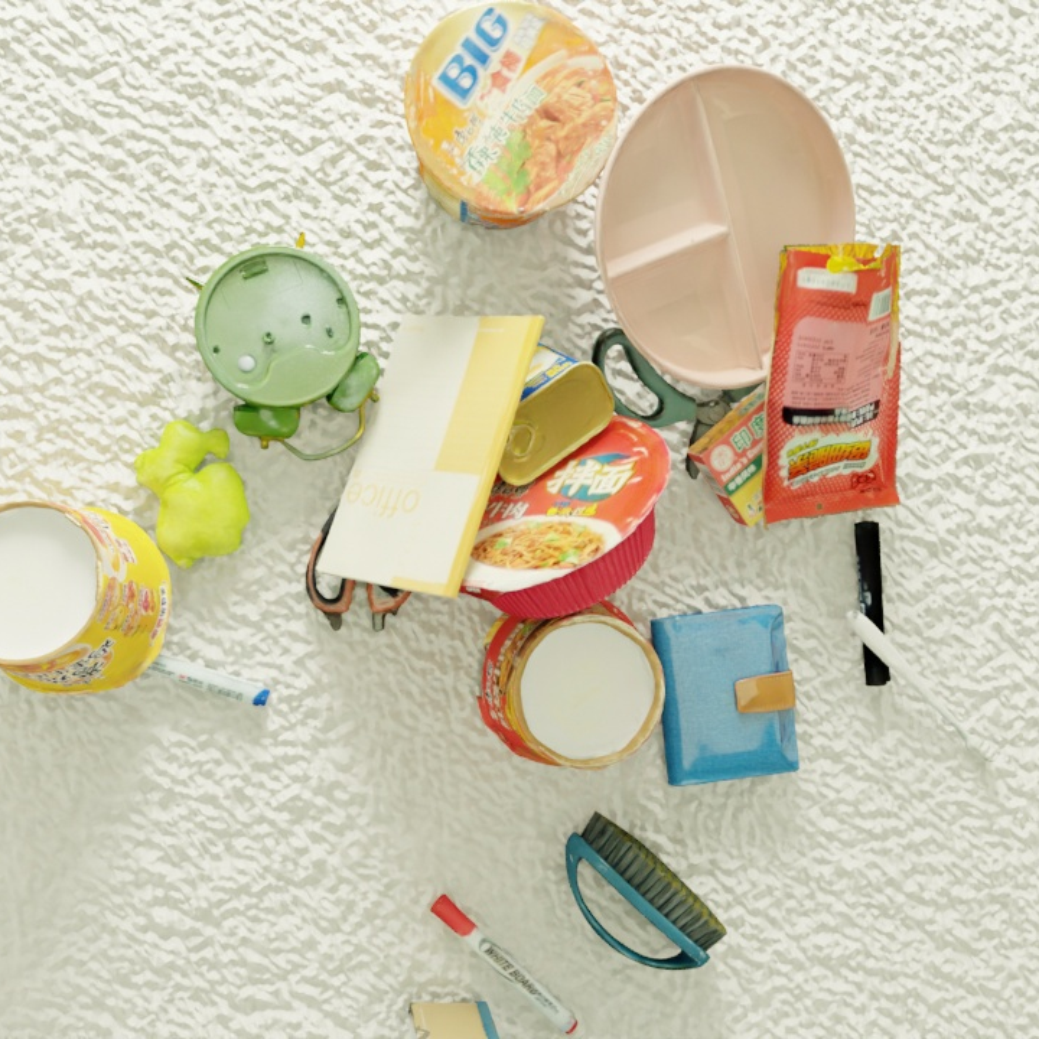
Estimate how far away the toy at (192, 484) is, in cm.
96.3
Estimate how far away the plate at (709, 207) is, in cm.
96.5
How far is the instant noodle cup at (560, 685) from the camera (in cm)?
97.0
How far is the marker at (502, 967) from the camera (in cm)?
100.4
